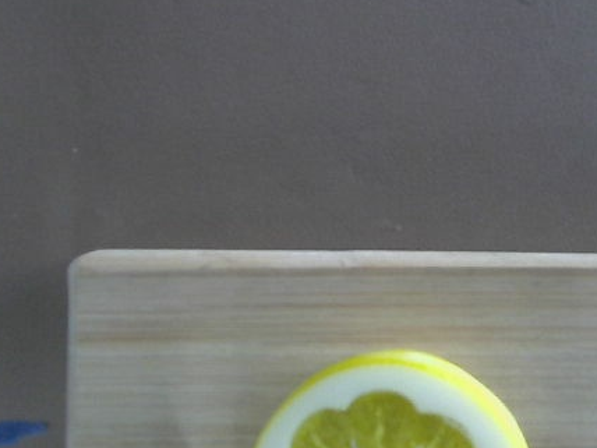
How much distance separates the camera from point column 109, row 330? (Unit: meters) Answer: Point column 109, row 330 lies at roughly 0.155 m from the camera.
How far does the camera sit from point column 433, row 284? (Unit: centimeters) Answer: From the lens, point column 433, row 284 is about 15.2 cm away.
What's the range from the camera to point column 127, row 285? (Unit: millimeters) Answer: The z-distance from the camera to point column 127, row 285 is 154 mm.
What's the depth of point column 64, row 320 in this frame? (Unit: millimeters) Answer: Measured from the camera, point column 64, row 320 is 173 mm away.
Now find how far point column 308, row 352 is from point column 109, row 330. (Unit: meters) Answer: A string stretched from point column 109, row 330 to point column 308, row 352 would measure 0.047 m.
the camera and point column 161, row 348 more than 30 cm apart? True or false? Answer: false
